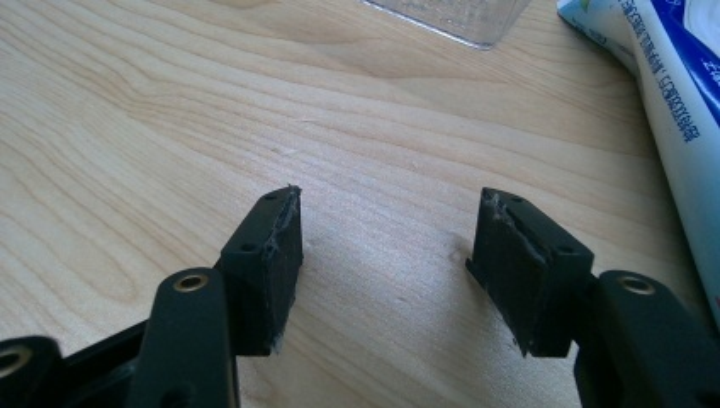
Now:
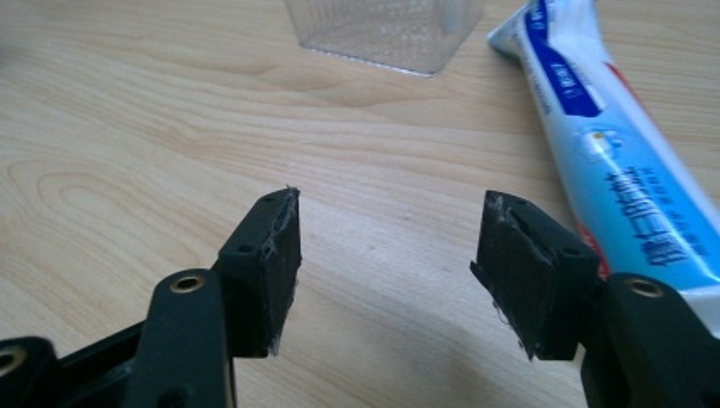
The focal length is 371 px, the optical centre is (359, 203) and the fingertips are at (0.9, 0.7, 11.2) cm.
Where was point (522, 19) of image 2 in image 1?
out of view
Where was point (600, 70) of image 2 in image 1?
out of view
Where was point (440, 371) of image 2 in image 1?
out of view
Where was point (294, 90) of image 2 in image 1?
[295, 41]
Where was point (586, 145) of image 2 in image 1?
out of view
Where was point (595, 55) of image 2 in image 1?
out of view
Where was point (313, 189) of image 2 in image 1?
[316, 194]
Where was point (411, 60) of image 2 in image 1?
[459, 22]
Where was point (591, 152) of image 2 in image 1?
out of view
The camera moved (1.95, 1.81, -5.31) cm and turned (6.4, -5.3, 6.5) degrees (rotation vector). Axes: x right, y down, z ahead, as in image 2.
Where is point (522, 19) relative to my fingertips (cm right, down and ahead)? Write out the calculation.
Same point in image 1: out of view, so can't triangulate
Depth by eye ≈ 17.4 cm
Right of the camera = (x - centre x) × depth / focal length = (522 - 359) × 17.4 / 371 = 7.6 cm
Down from the camera = (y - centre y) × depth / focal length = (19 - 203) × 17.4 / 371 = -8.6 cm
From the fingertips = (right, down, depth) - fingertips = (7.6, -8.6, 17.4) - (0.9, 0.7, 11.2) = (6.7, -9.3, 6.2) cm
Between the fingers? no
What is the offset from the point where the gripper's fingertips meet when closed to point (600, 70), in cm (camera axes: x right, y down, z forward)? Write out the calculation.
Same point in image 1: out of view, so can't triangulate
Depth by eye ≈ 14.9 cm
Right of the camera = (x - centre x) × depth / focal length = (600 - 359) × 14.9 / 371 = 9.7 cm
Down from the camera = (y - centre y) × depth / focal length = (70 - 203) × 14.9 / 371 = -5.3 cm
From the fingertips = (right, down, depth) - fingertips = (9.7, -5.3, 14.9) - (0.9, 0.7, 11.2) = (8.8, -6.0, 3.7) cm
Between the fingers? no
